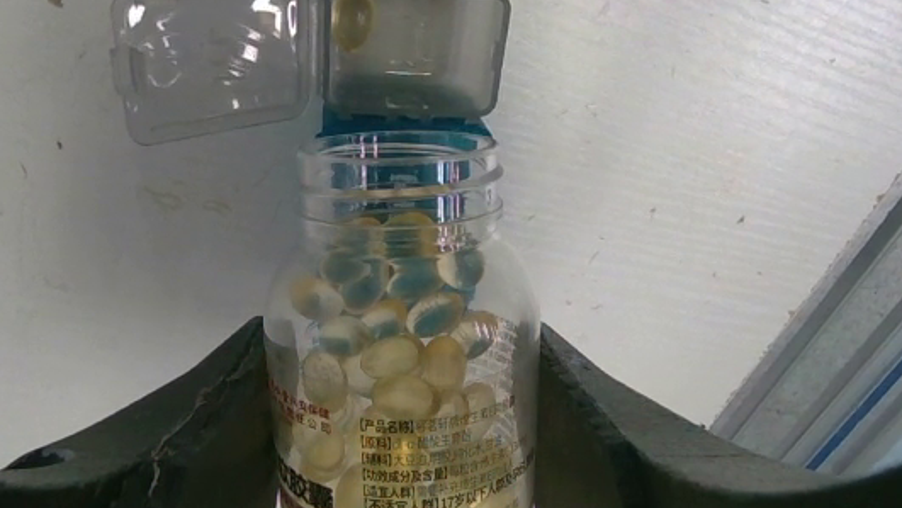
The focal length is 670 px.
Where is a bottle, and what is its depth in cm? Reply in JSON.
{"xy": [401, 321], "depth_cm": 10.4}
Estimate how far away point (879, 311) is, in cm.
22.9
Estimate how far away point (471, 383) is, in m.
0.11
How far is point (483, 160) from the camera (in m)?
0.12
